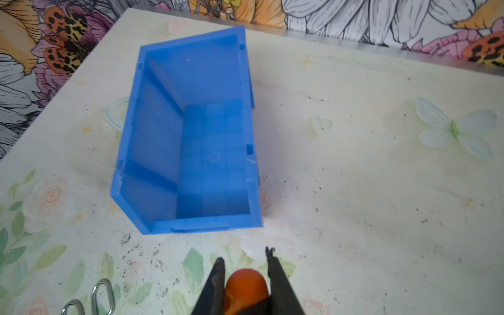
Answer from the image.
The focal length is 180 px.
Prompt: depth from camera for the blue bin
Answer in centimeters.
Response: 29.6 cm

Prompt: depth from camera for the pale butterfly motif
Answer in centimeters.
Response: 26.1 cm

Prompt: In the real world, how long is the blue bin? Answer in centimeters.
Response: 24.2 cm

